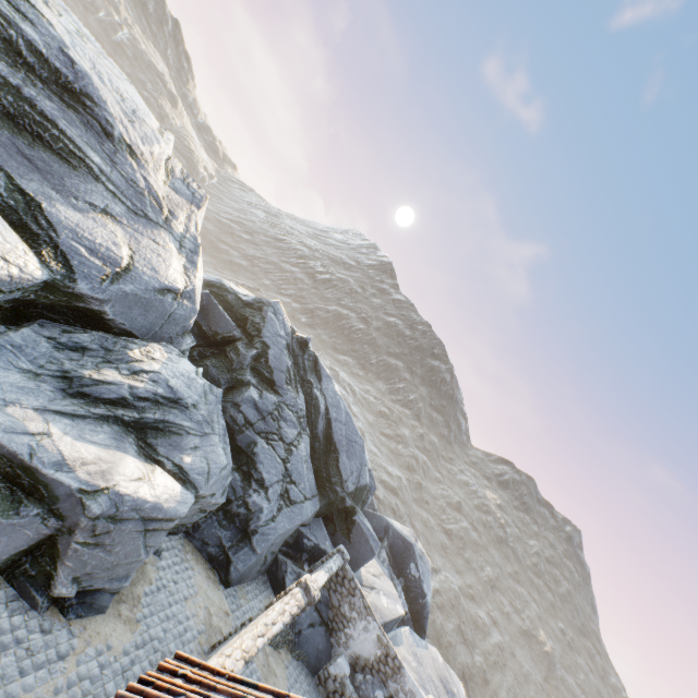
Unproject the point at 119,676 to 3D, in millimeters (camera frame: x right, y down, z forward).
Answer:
(-4741, 6768, 7207)

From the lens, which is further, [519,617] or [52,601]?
[519,617]

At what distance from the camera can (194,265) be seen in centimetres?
1322

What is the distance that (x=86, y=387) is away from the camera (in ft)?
27.7

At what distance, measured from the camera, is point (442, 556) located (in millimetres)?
50562

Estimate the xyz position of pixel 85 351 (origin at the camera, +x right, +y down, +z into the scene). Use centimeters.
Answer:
(-693, 7, 918)

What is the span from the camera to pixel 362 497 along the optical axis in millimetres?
21047

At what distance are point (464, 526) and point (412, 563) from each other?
47169 mm

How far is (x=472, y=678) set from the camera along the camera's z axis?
36000mm

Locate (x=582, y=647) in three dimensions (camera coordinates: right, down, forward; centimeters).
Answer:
(4910, 6261, 7325)

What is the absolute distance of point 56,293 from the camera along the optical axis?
27.1 ft

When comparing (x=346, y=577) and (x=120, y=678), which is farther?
(x=346, y=577)

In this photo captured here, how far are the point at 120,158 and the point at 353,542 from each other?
1891cm

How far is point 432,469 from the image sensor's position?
245ft

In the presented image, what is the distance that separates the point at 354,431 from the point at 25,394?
625 inches

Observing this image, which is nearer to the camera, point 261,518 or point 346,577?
point 261,518

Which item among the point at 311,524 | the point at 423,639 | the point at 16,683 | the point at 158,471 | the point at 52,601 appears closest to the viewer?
the point at 16,683

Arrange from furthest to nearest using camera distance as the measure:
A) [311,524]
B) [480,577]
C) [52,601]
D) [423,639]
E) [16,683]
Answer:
[480,577]
[423,639]
[311,524]
[52,601]
[16,683]

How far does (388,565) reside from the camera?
2234cm

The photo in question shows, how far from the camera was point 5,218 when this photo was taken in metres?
7.78

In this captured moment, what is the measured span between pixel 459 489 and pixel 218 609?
249 feet

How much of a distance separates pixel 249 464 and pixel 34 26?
48.9 feet

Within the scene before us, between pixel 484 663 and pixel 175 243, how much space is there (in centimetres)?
5242
